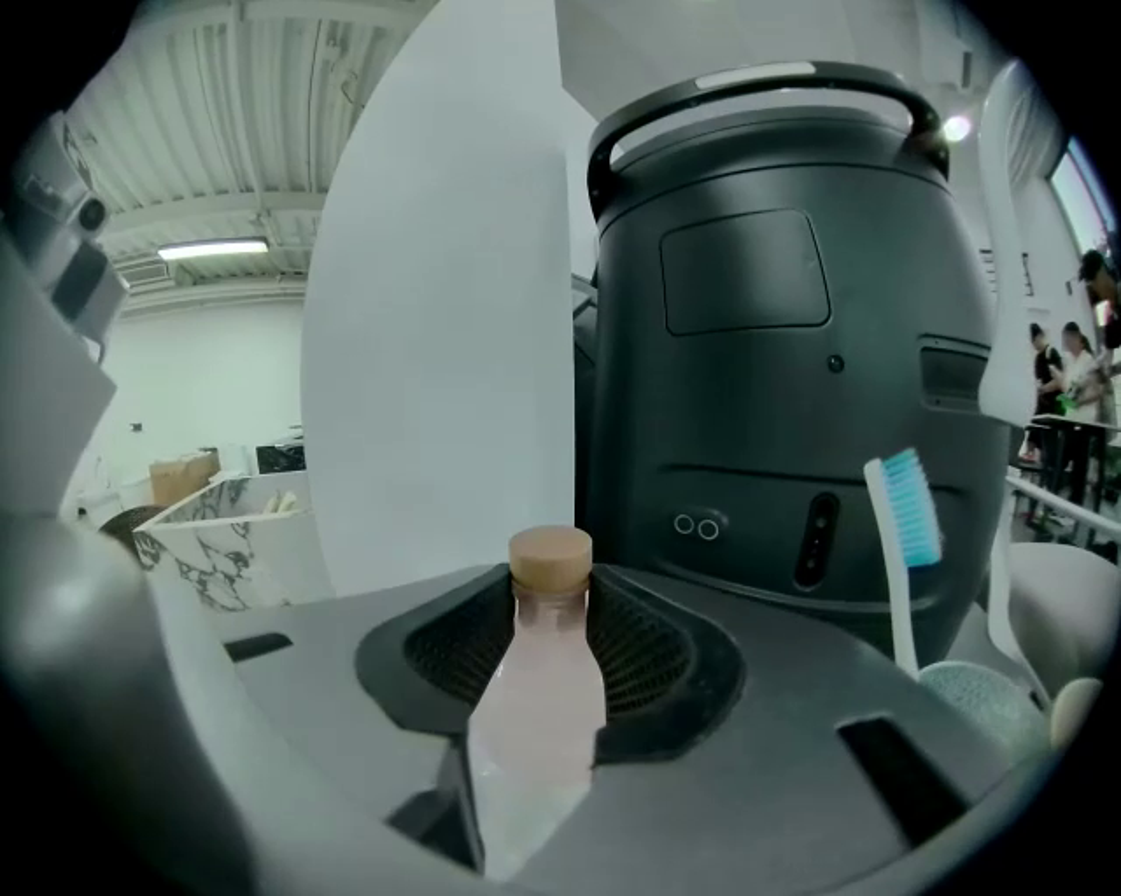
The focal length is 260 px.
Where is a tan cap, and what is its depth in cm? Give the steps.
Pixel: (550, 559)
Edges: (510, 559), (591, 559)
Span in pixels = 591 − 510 = 81 px
True span ≈ 3.0 cm
Depth = focal length × true span / span in pixels = 260 × 3.0 / 81 = 9.6 cm
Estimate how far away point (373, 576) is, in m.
0.165
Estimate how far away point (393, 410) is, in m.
0.170
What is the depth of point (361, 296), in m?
0.146
